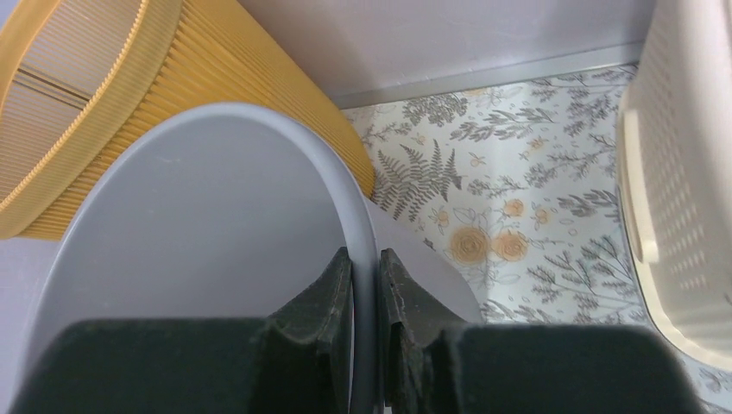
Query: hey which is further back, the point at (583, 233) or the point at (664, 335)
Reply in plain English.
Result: The point at (583, 233), I'd say.
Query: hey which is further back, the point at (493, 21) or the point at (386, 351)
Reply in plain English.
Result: The point at (493, 21), I'd say.
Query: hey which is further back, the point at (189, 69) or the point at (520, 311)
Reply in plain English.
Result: The point at (520, 311), I'd say.
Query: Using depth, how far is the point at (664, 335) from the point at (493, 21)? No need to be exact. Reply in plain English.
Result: Just about 31 cm.
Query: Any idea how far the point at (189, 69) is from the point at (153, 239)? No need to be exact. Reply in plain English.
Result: Close to 11 cm.
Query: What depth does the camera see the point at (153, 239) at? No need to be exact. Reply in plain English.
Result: I'd estimate 24 cm.
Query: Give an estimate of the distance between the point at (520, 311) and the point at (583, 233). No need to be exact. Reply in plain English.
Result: Straight line: 9 cm.
